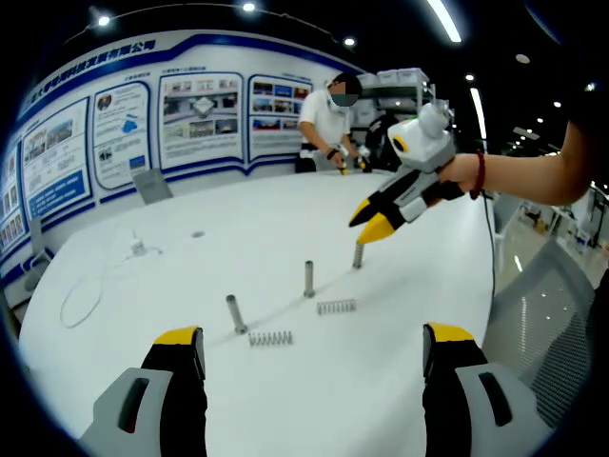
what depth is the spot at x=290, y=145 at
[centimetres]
The spot at x=290, y=145 sits about 250.7 cm away.
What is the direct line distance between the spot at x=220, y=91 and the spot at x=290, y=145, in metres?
~1.185 m
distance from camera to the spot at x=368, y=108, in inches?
I'd say 94.8 in.
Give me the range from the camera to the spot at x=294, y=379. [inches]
Roughly 6.7 in.
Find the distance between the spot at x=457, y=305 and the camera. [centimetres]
Maybe 24.9 cm.
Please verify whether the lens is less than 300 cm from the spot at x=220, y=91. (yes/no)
yes
